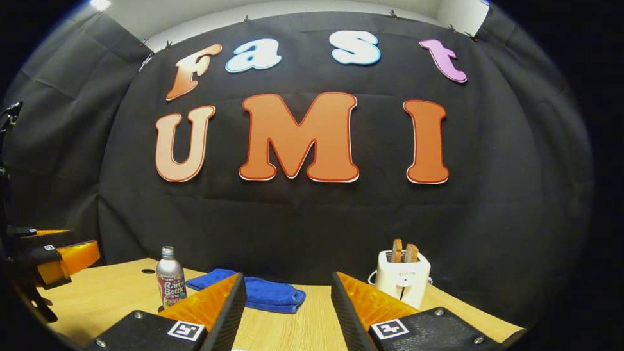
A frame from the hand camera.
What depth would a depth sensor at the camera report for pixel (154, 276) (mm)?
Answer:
From the lens, pixel (154, 276) is about 452 mm away.
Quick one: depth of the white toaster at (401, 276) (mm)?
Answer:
The distance between the lens and the white toaster at (401, 276) is 337 mm.
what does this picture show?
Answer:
a gripper's view of a wooden table with a metal bottle, a blue cloth and a white toaster holding bread, in front of a black backdrop with big letters reading "fast umi".
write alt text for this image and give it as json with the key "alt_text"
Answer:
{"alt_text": "fisheye view past two orange and black gripper fingers toward a wooden table with a bottle, a blue cloth and a white toaster, with fast umi spelled out on a black backdrop"}
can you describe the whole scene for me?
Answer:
a wide fisheye camera looks out between two orange and black gripper fingers at a light wooden table. on the table there's a silver and red bottle on the left, a folded blue cloth in the middle and a white toaster with bread sticking out on the right. behind it hangs a black backdrop with colorful cutout letters spelling "fast umi", and part of another orange and black device shows at the left edge.
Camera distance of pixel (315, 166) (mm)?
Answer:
The distance between the lens and pixel (315, 166) is 584 mm.
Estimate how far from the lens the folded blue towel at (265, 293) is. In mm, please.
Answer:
The distance from the camera to the folded blue towel at (265, 293) is 454 mm.
